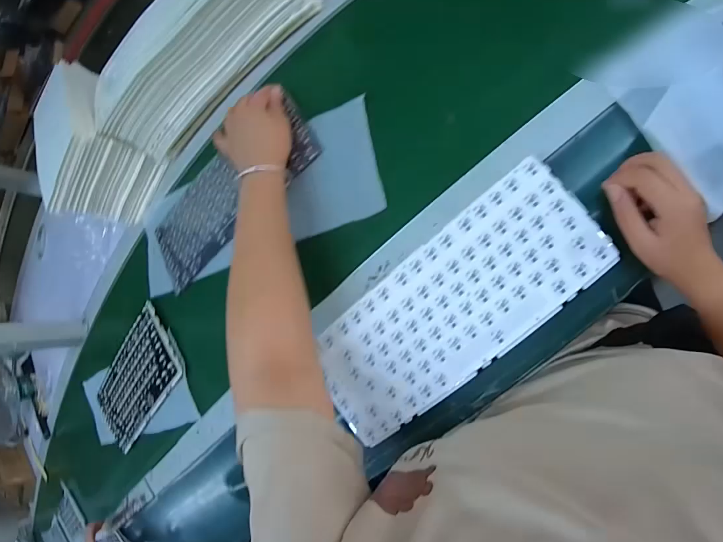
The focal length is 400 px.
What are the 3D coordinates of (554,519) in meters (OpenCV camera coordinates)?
(0.092, 0.133, 0.164)

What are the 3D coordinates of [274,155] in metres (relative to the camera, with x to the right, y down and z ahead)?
(-0.105, -0.130, 0.446)

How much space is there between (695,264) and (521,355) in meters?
0.18

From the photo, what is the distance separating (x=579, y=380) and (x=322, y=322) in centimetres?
26.4

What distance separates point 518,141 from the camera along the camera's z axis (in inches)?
13.99

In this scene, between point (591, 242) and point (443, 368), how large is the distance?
0.18m

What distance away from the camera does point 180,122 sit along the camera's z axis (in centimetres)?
50.8

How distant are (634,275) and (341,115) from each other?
35.5cm

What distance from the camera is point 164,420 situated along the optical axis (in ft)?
1.89

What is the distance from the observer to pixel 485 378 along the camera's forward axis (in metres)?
0.37

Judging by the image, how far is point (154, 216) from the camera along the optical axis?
58.8 cm

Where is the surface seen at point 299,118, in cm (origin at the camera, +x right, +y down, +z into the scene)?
(-8.3, -18.5, 47.1)

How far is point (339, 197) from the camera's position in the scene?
0.43 m

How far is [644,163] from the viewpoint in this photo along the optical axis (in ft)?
0.86

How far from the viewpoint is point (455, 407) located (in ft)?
1.25

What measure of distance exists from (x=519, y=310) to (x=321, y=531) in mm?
246

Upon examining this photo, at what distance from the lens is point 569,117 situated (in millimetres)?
335
